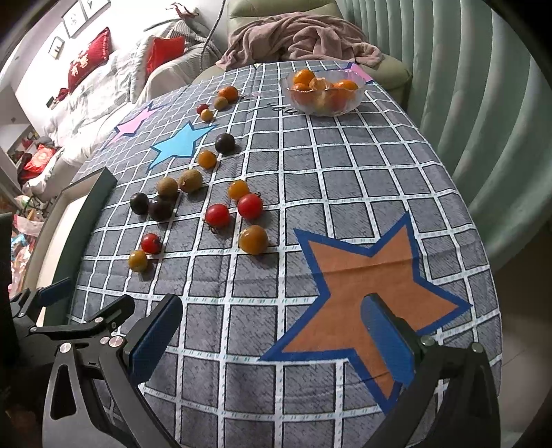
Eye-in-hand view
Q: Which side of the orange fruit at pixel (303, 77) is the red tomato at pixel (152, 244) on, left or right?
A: Left
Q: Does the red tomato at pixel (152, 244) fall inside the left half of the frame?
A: Yes
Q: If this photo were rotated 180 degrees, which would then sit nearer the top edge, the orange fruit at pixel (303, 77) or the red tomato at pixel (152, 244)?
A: The red tomato
